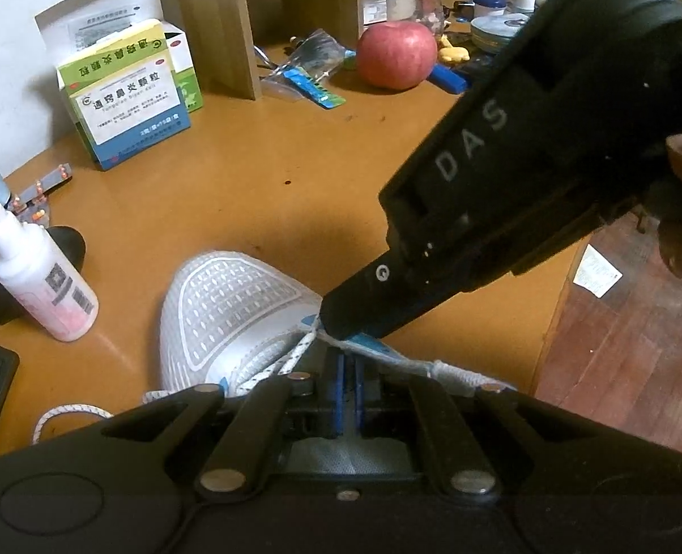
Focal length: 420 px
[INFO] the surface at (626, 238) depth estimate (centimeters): 126.3
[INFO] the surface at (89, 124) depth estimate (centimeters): 32.1
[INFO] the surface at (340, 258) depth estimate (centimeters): 28.6
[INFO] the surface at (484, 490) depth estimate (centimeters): 5.7
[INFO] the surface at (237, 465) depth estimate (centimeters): 6.6
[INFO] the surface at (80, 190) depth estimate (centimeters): 35.5
